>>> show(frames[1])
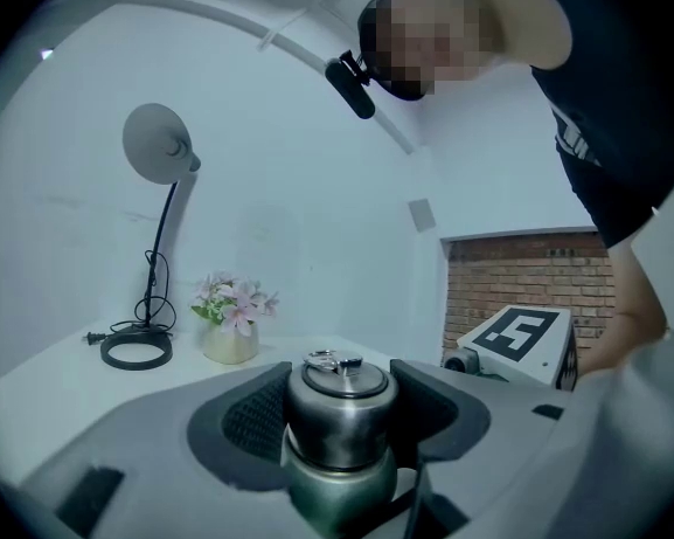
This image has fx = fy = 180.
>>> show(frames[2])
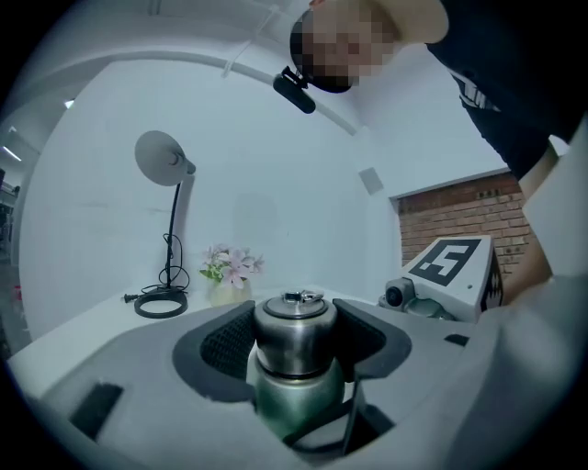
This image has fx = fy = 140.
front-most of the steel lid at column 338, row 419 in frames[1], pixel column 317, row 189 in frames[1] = steel lid at column 338, row 419 in frames[1]
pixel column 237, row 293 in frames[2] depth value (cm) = 34.7
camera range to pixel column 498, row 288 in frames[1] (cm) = 92.4
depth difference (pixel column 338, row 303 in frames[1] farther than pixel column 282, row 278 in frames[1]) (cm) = 15.8
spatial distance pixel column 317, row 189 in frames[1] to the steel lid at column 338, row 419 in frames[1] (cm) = 75.3
